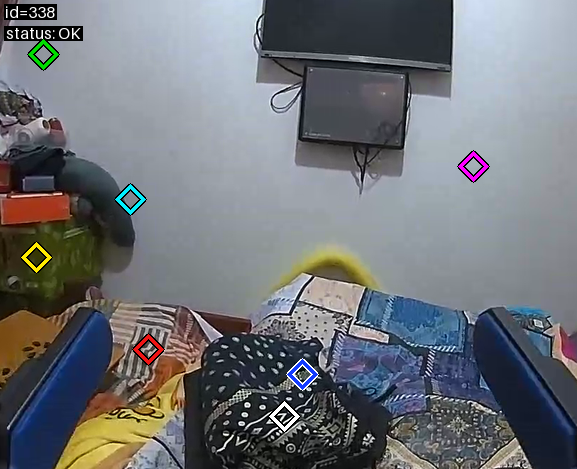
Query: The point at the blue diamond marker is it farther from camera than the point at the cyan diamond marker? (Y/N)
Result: N
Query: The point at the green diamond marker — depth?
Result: It's roughly 1.73 m from the lens.
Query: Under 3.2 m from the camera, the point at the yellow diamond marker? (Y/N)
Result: Y
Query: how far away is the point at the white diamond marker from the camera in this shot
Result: Around 0.50 m.
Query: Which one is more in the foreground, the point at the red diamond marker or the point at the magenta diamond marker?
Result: The point at the red diamond marker, I think.
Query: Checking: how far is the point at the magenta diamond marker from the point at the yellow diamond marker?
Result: 1.70 m
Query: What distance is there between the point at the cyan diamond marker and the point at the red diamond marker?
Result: roughly 0.89 m
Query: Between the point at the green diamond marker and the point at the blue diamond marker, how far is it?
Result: Roughly 1.93 m in a straight line.
